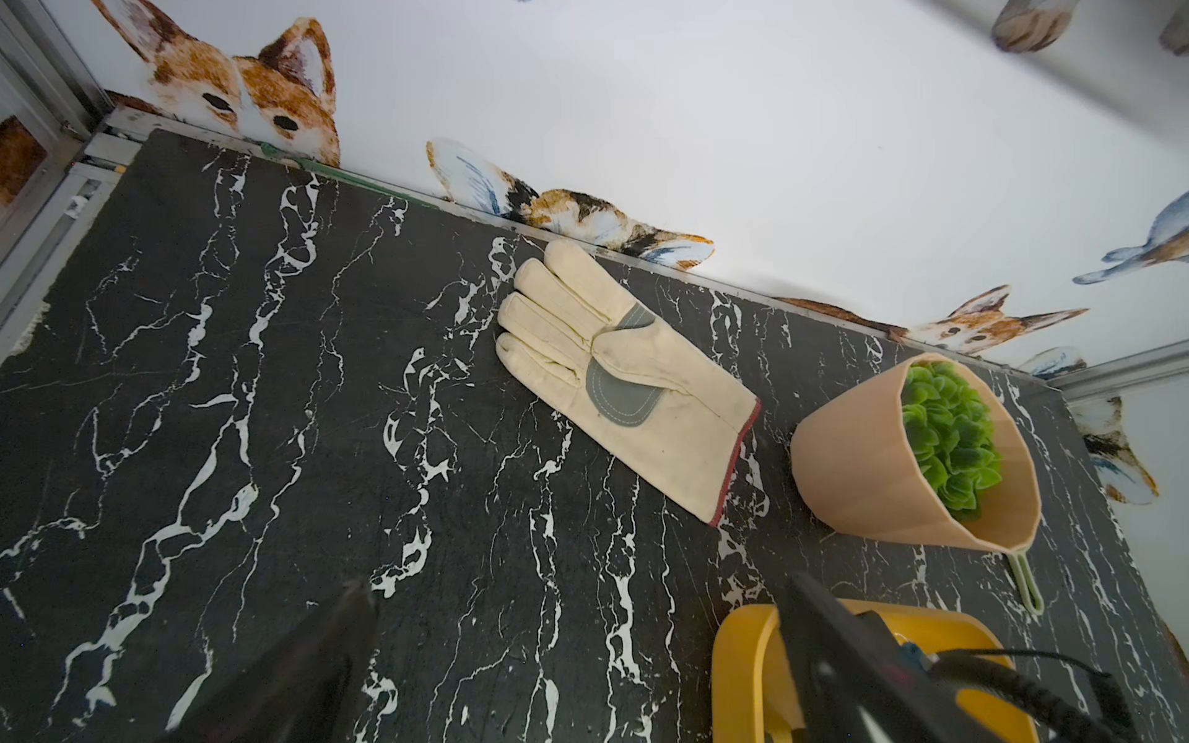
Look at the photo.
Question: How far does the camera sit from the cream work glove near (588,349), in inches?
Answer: approx. 14.0 inches

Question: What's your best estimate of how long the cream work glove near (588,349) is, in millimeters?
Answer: approx. 241 millimeters

